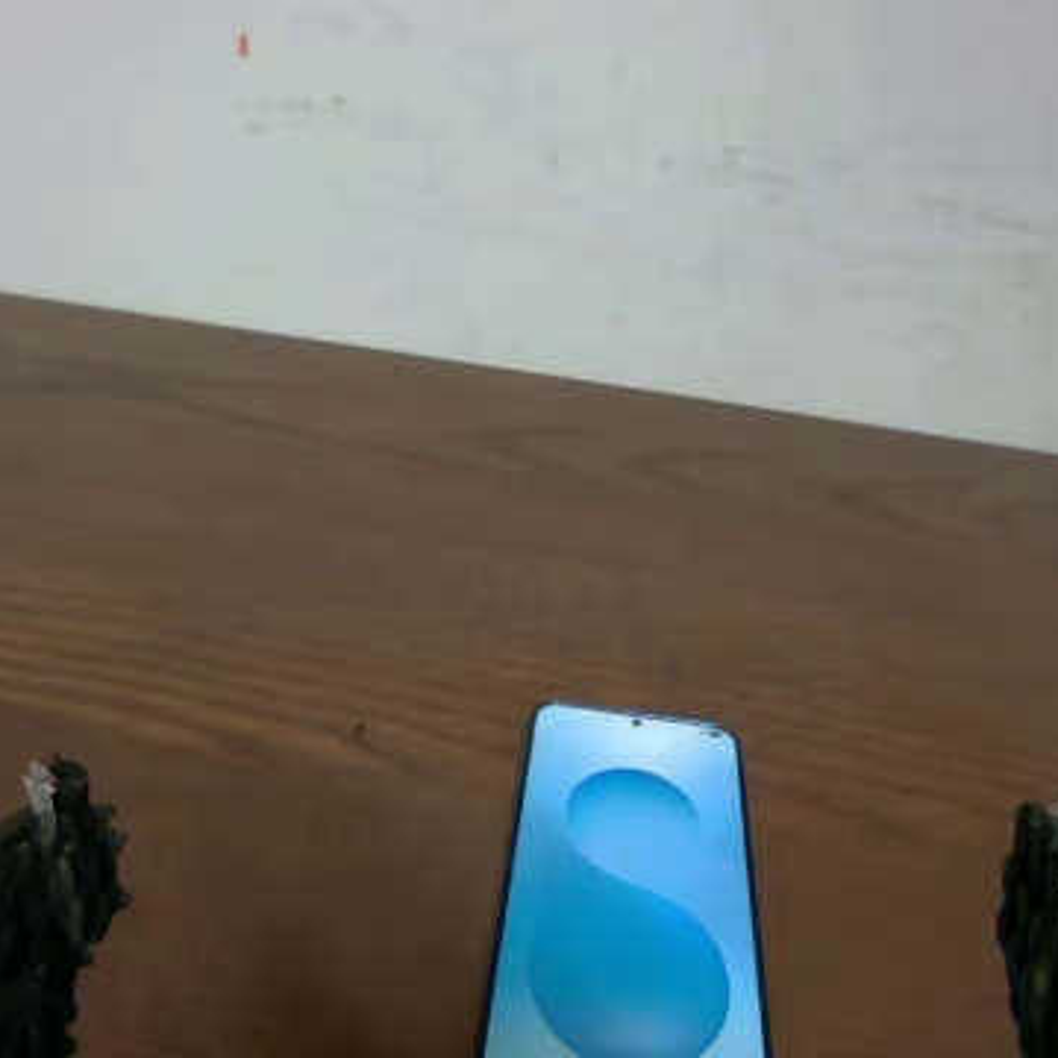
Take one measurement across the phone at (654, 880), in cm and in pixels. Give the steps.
True size ≈ 7.4 cm
Edge pixels: (506, 880), (750, 880)
Size in the image = 750 - 506 = 244 px
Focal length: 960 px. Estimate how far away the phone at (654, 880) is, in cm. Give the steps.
Distance from the camera = focal length × true size / size in the image = 960 × 7.4 / 244 = 29.1 cm
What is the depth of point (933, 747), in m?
0.365
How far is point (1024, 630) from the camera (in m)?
0.442
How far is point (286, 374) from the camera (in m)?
0.559
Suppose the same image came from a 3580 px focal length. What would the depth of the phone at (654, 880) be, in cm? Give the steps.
Distance from the camera = focal length × true size / size in the image = 3580 × 7.4 / 244 = 108.6 cm
